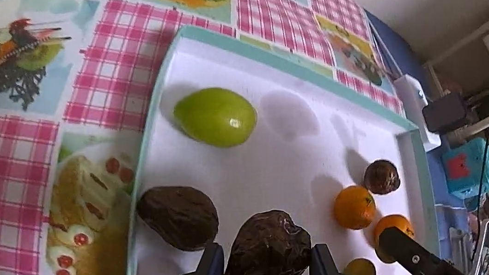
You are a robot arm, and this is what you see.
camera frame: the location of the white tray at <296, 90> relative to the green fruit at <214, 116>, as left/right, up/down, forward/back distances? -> Right: 5.9 centimetres, up: 4.2 centimetres, forward: 8.7 centimetres
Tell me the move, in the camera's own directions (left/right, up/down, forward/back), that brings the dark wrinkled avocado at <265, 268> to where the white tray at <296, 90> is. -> Right: 2.9 centimetres, up: 11.5 centimetres, forward: 14.2 centimetres
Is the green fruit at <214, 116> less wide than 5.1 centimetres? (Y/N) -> Y
